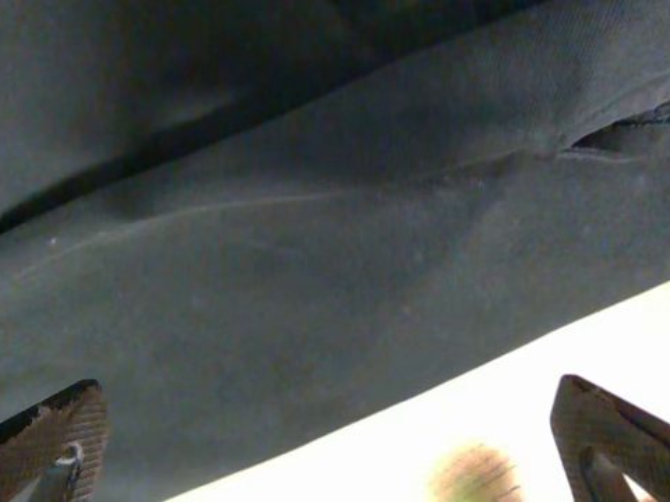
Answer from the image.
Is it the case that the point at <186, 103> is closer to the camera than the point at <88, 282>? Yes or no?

Yes.

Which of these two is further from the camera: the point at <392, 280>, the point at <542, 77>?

The point at <392, 280>.

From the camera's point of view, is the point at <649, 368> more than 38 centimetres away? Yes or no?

No.

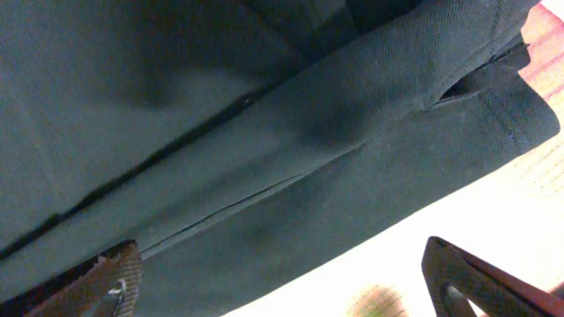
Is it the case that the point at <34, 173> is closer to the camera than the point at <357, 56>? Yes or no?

No.

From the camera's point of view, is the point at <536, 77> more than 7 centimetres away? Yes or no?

Yes.

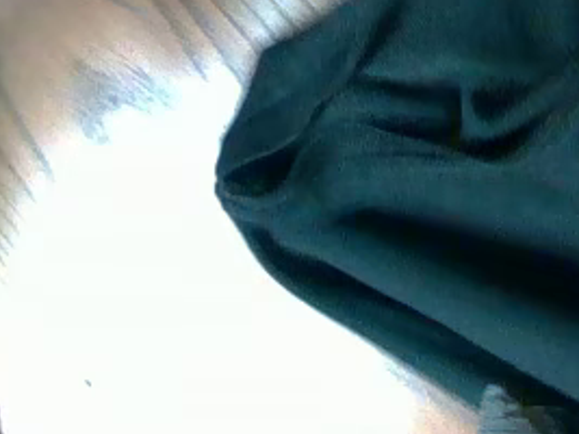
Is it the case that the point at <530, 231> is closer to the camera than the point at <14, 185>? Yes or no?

Yes.

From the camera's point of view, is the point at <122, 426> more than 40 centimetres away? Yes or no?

No.

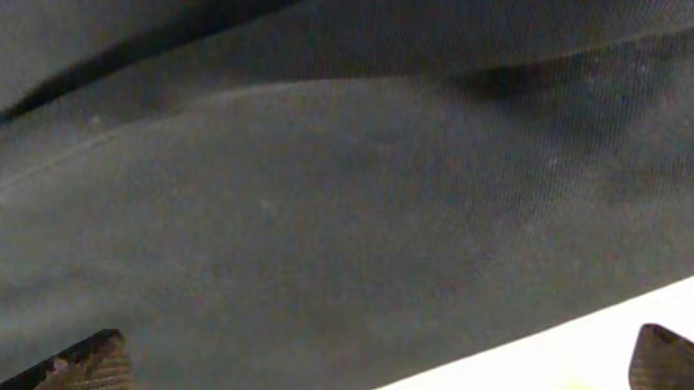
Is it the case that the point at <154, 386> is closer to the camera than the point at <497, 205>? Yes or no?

No.

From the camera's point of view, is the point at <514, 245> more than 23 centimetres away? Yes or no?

No.

